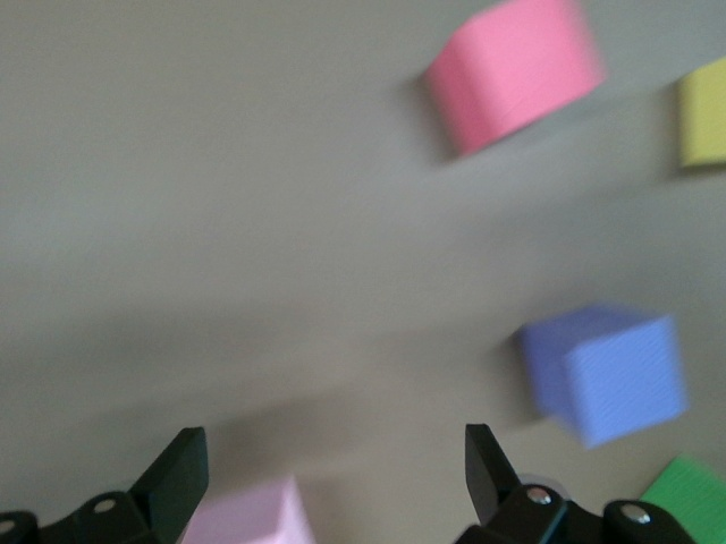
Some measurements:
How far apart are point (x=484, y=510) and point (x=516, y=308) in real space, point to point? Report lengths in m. ~0.191 m.
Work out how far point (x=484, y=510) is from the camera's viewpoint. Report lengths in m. ~0.123 m.
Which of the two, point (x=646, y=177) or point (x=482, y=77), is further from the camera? Point (x=646, y=177).
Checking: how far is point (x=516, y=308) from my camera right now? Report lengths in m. ~0.297 m.
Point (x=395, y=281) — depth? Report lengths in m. ~0.286 m.
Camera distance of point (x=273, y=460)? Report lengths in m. ~0.286 m.
